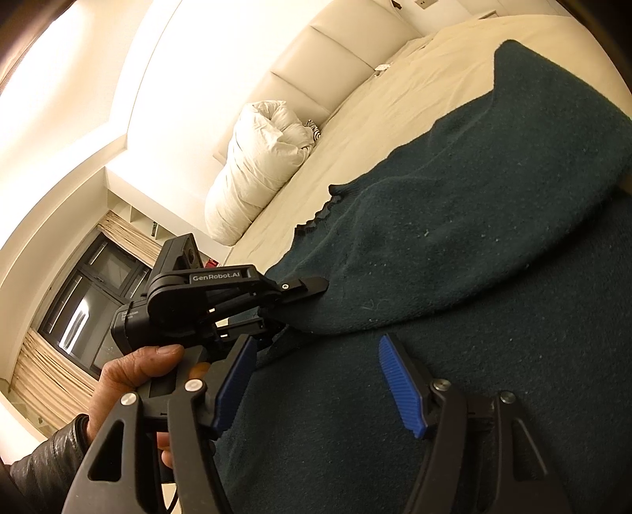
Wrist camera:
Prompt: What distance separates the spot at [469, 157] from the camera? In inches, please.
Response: 4.4

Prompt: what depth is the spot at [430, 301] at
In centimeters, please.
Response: 10.2

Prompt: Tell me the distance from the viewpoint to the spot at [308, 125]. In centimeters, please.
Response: 134.9

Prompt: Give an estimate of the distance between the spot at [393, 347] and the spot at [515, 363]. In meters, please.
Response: 0.052

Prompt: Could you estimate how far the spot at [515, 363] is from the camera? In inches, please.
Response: 2.4

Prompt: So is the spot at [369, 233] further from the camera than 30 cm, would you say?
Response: Nope

